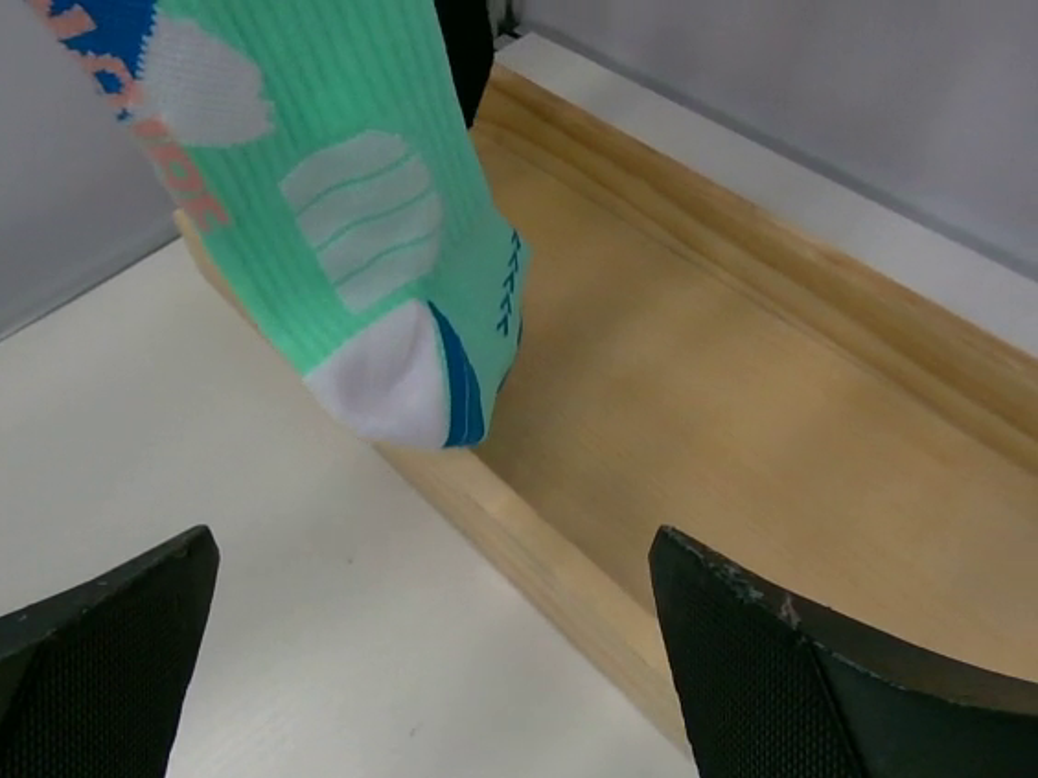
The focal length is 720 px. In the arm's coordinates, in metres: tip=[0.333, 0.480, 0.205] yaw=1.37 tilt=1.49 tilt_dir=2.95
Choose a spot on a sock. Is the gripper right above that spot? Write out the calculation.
Sock: at (299, 124)
Spot straight below the gripper: (462, 754)
Offset right in the picture ~ -0.033 m
Offset up in the picture ~ 0.101 m
Picture right, in the arm's axes = (cos(yaw), sin(yaw)) = (cos(1.37), sin(1.37)) = (0.199, 0.980)
Picture up, in the arm's axes = (-sin(yaw), cos(yaw)) = (-0.980, 0.199)
Move = offset right * picture right + offset up * picture up = -0.033 * (0.199, 0.980) + 0.101 * (-0.980, 0.199) = (-0.106, -0.012) m
Goal = tip + move = (0.333, 0.480) + (-0.106, -0.012) = (0.227, 0.468) m
Length of the move = sqrt((-0.106)**2 + (-0.012)**2) = 0.107 m
Lined up (within 0.02 m)? 0.107 >= 0.02, so no
